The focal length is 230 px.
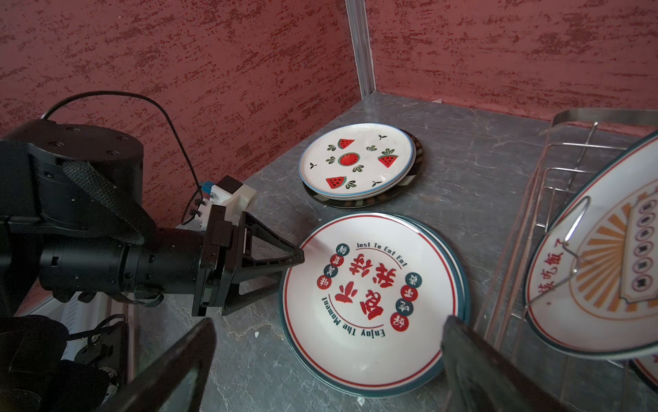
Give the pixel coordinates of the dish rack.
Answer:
(569, 171)

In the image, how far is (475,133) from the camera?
430mm

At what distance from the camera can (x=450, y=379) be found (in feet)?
0.28

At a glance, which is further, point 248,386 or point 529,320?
point 248,386

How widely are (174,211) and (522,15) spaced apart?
759 millimetres

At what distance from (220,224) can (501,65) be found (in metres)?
0.54

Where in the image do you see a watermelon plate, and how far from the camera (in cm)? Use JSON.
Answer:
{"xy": [354, 158], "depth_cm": 43.6}

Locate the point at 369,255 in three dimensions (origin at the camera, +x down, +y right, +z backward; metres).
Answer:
(0.068, 0.059, -0.306)

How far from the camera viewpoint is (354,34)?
2.050 feet

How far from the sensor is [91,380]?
26.8cm

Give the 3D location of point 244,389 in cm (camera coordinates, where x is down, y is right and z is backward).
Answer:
(19.7, -8.9, -25.7)

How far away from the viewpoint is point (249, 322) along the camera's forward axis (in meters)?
0.31

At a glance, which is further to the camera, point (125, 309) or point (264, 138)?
point (264, 138)

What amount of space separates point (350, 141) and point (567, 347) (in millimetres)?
399

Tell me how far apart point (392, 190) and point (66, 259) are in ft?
1.17

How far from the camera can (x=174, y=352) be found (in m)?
0.07

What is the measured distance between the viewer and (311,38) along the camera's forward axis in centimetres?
57.6

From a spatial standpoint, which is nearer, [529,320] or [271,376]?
[529,320]

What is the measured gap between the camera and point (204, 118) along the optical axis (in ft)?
1.67
